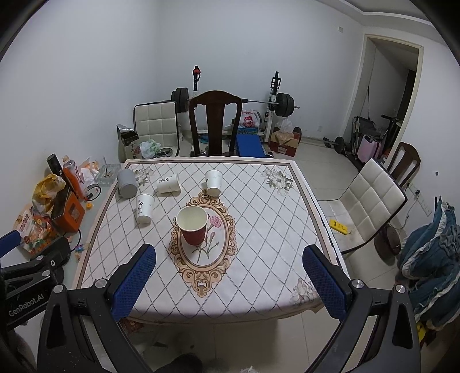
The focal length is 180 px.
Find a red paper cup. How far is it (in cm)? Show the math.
Pixel: (193, 226)
Edge pixels: (176, 223), (206, 227)
Span in the image = √((206 - 176)² + (227 - 223)²) = 30 px
Real span ≈ 8.3 cm
Distance from the camera = focal length · real span / span in the image = 180 · 8.3 / 30 = 49.8 cm
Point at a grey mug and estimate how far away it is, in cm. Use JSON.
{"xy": [127, 183], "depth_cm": 60.3}
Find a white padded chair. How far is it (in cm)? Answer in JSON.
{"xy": [371, 200], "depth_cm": 85.1}
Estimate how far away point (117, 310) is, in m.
0.061
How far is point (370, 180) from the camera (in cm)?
86.2
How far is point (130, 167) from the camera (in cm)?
78.9
